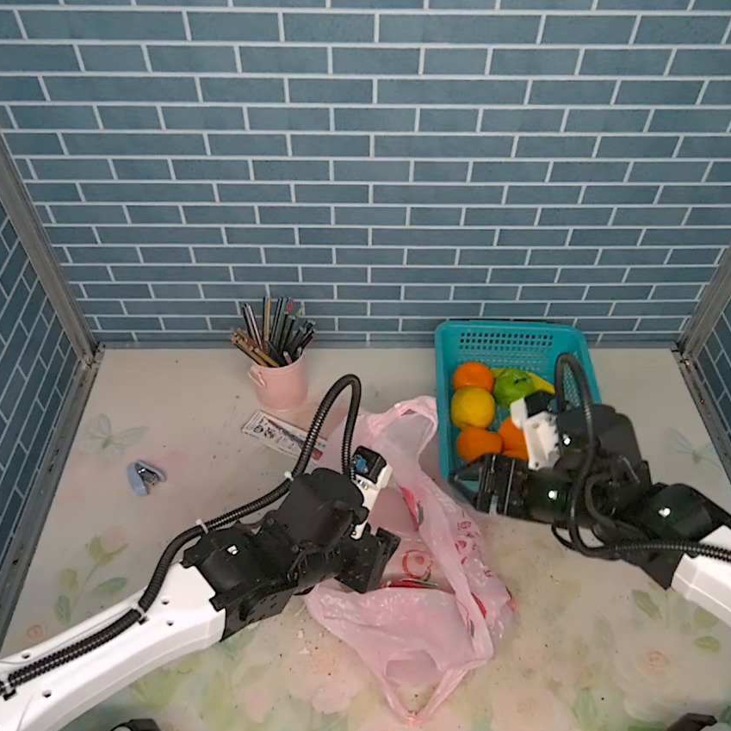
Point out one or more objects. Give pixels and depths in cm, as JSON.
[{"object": "pink pencil cup", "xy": [271, 383], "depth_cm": 106.4}, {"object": "small blue clip", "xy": [142, 476], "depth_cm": 101.8}]
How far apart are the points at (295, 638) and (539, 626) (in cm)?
34.2
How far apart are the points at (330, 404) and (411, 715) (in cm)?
45.5
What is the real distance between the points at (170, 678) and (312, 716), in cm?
19.8
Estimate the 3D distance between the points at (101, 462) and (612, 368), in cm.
94.9
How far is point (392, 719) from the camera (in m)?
0.814
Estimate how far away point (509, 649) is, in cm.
86.5
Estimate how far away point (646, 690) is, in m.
0.838
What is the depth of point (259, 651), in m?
0.868
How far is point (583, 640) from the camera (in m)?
0.877
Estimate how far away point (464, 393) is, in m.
1.078
